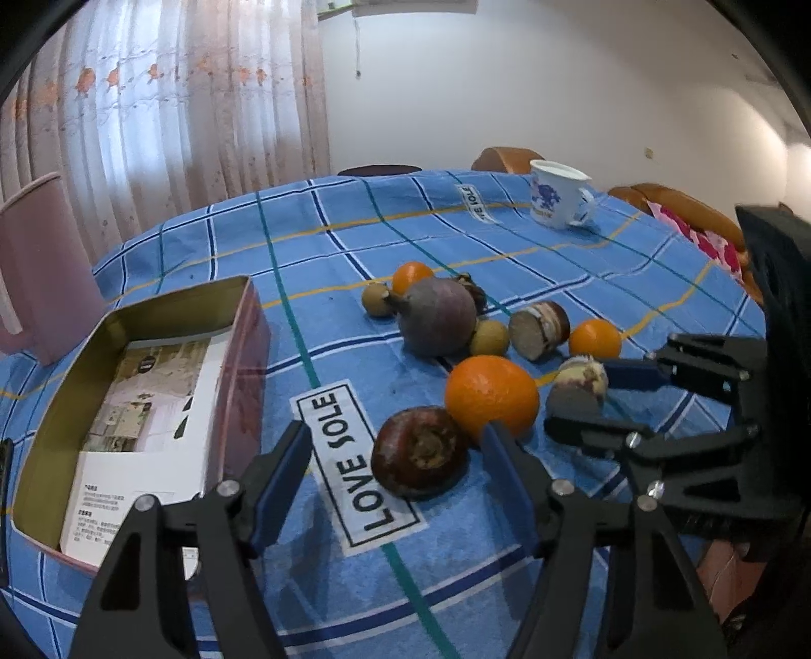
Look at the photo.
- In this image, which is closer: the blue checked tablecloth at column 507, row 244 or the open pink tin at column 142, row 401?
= open pink tin
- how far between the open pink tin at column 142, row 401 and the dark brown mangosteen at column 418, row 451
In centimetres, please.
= 19.5
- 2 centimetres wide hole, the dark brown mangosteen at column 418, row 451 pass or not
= no
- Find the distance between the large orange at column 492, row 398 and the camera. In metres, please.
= 0.129
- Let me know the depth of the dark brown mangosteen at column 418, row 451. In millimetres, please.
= 120
